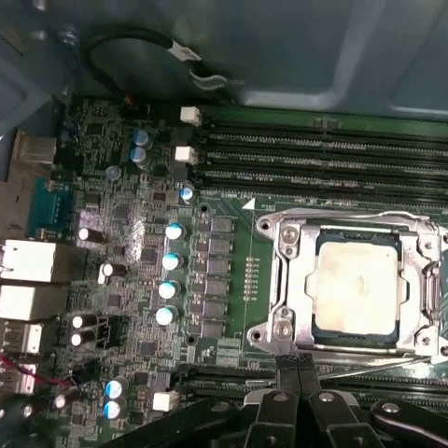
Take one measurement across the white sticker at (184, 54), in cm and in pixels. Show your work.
True size ≈ 1.1 cm
Endpoints: (171, 47), (196, 60)
Size in pixels = √((196 − 171)² + (60 − 47)²) = 28 px
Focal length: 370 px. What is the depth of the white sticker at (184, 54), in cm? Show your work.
Depth = focal length × true size ÷ size in pixels = 370 × 1.1 ÷ 28 = 14.5 cm
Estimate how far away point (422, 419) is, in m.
0.10
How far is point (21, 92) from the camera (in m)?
0.14
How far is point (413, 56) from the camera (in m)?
0.15
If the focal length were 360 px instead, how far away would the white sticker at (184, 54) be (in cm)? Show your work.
Depth = focal length × true size ÷ size in pixels = 360 × 1.1 ÷ 28 = 14.1 cm
